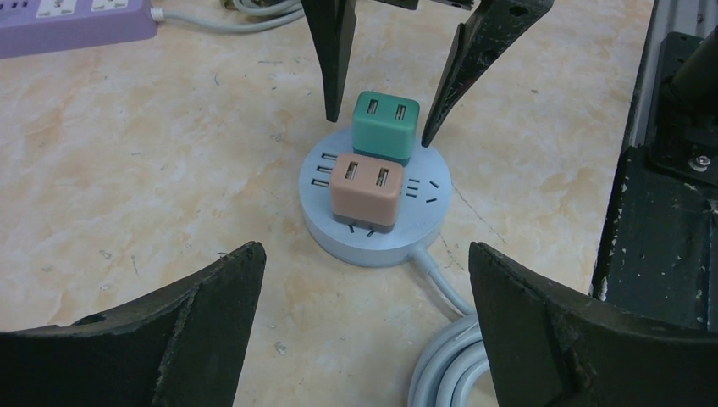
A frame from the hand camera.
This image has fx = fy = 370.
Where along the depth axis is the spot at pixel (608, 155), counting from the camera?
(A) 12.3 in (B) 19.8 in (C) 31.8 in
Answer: A
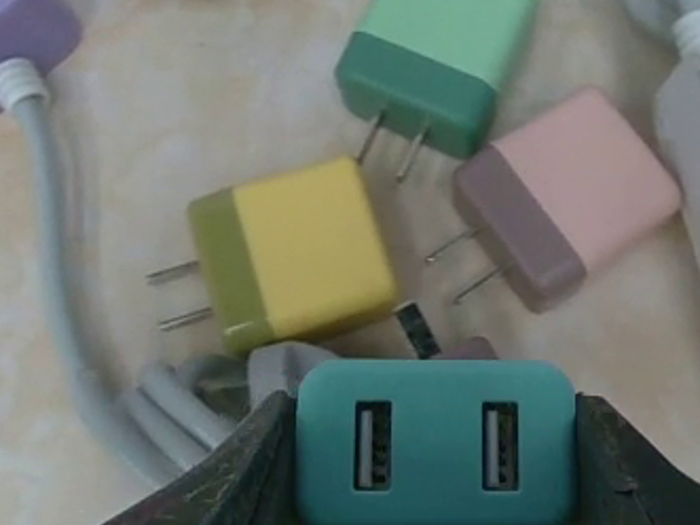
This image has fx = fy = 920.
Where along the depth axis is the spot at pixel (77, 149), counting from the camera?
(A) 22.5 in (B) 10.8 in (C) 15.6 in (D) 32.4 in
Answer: B
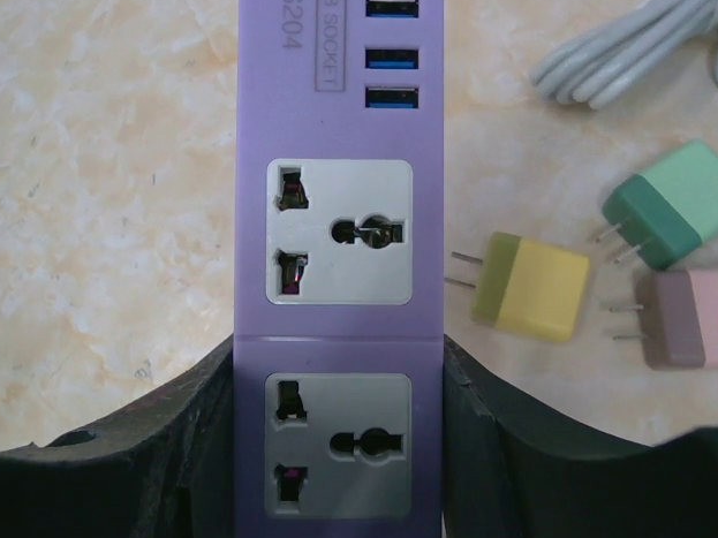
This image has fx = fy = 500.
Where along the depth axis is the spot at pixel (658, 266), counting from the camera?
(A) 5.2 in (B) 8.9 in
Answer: B
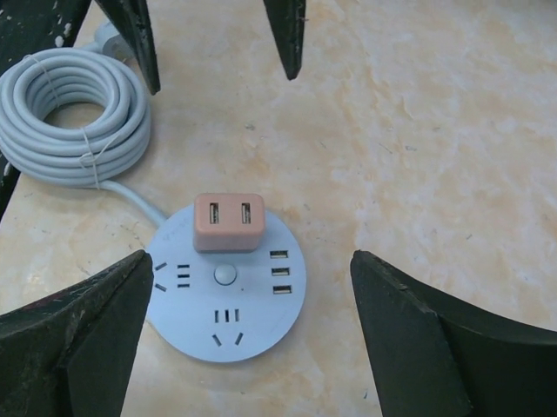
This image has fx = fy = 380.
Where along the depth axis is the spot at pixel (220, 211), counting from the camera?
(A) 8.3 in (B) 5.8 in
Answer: A
